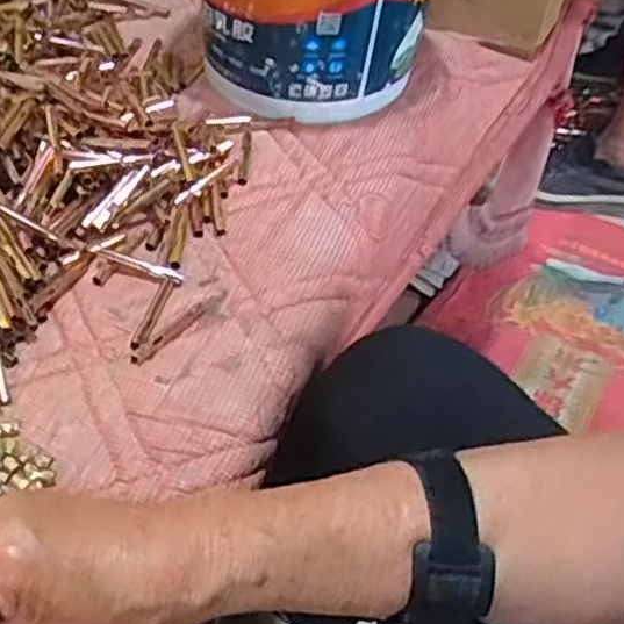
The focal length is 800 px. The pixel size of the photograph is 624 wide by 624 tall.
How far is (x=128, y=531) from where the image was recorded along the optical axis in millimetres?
332

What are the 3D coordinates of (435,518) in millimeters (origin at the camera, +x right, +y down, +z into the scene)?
(53, 92, 363)

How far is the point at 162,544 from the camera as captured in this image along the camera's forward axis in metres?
0.33

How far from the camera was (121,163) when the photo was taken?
1.803ft

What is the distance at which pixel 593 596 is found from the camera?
372mm

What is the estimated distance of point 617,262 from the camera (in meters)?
1.37

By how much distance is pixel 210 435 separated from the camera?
43.7cm

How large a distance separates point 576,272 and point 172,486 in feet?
3.46

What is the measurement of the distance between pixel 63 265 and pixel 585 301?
95.9 centimetres

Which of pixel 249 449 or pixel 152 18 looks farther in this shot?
pixel 152 18

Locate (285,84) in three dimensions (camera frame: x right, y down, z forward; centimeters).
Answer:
(-2.3, -17.6, 63.0)

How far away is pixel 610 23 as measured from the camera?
1761 millimetres

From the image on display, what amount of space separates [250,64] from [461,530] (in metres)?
0.41

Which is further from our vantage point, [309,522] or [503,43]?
[503,43]

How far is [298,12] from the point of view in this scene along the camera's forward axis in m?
0.58

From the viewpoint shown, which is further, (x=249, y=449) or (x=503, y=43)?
(x=503, y=43)

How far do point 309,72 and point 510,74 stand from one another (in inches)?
9.67

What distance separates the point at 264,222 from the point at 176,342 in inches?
5.09

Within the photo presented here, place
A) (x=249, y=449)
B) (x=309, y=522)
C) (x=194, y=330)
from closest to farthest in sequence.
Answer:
(x=309, y=522), (x=249, y=449), (x=194, y=330)

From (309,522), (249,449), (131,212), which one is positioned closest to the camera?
(309,522)

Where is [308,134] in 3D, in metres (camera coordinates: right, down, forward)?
(-0.006, -0.142, 0.654)

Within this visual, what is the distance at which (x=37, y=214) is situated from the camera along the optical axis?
1.770 ft

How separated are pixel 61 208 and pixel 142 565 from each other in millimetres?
304
